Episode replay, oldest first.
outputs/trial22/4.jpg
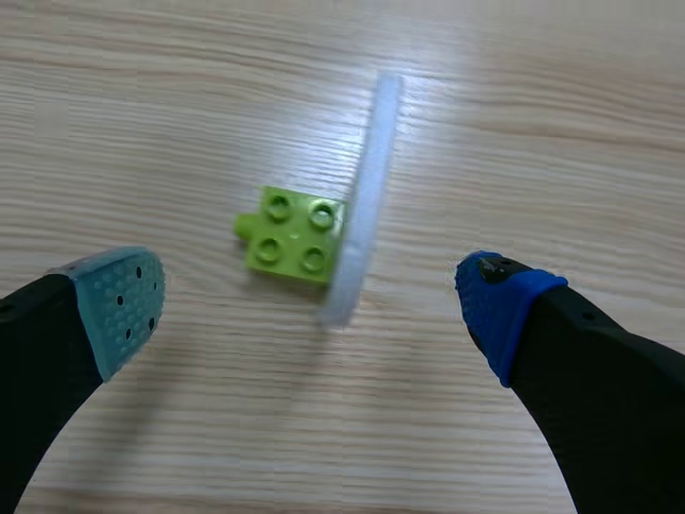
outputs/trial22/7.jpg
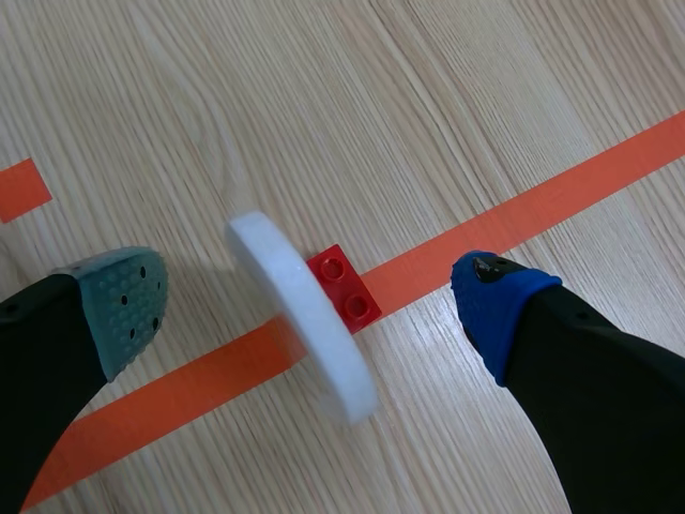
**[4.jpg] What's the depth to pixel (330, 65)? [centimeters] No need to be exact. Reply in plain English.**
Relative to the camera, pixel (330, 65) sits at a depth of 19 cm.

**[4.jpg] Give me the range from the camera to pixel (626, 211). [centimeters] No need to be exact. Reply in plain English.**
The photo places pixel (626, 211) at a depth of 20 cm.

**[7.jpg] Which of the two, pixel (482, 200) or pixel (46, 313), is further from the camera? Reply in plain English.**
Seen from the camera, of pixel (482, 200) and pixel (46, 313) the further one is pixel (482, 200).

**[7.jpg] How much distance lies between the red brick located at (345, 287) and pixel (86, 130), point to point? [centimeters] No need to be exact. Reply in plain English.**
In the real scene, the red brick located at (345, 287) and pixel (86, 130) are separated by 13 cm, point to point.

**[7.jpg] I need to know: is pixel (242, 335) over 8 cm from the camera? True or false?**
true

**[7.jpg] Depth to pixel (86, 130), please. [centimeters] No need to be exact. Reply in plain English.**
The camera sees pixel (86, 130) at a depth of 18 cm.

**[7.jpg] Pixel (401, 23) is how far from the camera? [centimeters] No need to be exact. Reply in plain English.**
Pixel (401, 23) is at a depth of 21 cm.

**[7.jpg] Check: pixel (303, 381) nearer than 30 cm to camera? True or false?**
true

